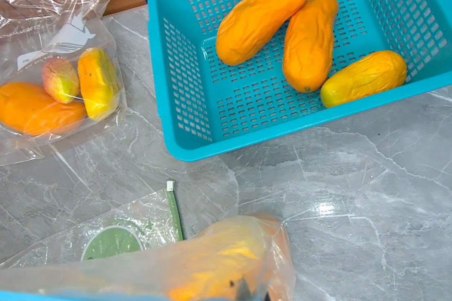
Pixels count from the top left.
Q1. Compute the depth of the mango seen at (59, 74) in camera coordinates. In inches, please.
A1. Approx. 16.7 inches.

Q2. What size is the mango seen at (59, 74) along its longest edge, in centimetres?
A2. Approx. 7.6 centimetres.

